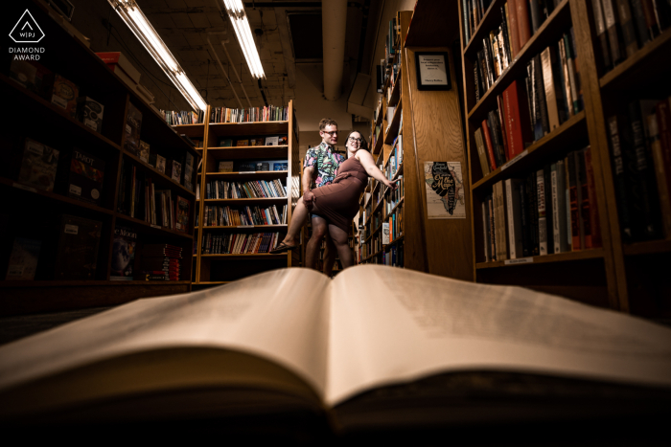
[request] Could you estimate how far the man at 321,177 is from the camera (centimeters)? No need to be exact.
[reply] roughly 380 cm
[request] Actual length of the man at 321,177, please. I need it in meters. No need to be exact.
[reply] roughly 1.60 m
